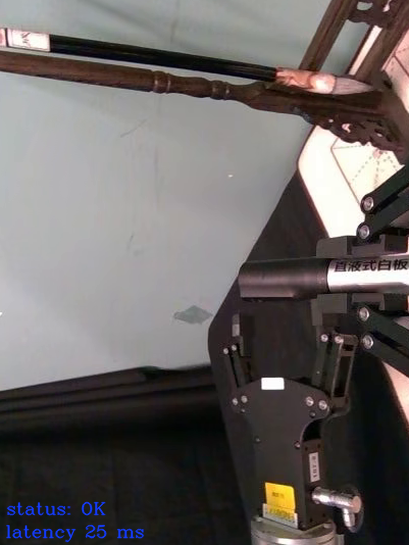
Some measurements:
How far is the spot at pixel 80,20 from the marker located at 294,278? 30.2 cm.
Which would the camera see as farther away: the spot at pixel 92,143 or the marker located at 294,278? The spot at pixel 92,143.
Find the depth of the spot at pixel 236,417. 60.6 cm.
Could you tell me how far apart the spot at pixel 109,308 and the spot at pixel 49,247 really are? 17.3 cm.
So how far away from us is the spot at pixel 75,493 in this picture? 71.2 cm.
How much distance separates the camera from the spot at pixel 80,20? 33.5 cm.
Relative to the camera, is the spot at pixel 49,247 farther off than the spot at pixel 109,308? No.
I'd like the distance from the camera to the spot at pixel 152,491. 74.5 cm.
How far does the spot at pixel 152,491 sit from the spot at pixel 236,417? 28.2 cm.
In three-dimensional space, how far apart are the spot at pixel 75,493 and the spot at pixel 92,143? 62.5 cm.
